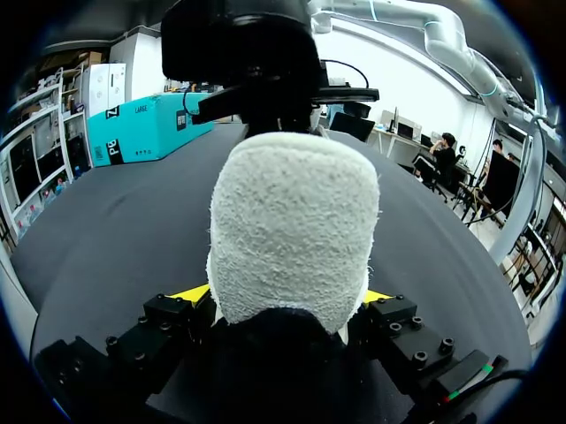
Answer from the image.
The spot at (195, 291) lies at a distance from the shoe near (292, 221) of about 7.2 centimetres.
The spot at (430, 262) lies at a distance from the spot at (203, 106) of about 27.2 centimetres.
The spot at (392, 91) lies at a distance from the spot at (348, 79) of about 93.8 centimetres.
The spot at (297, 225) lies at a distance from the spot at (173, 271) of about 13.5 centimetres.
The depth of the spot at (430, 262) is 16.6 centimetres.
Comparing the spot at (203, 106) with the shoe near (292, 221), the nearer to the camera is the shoe near (292, 221).
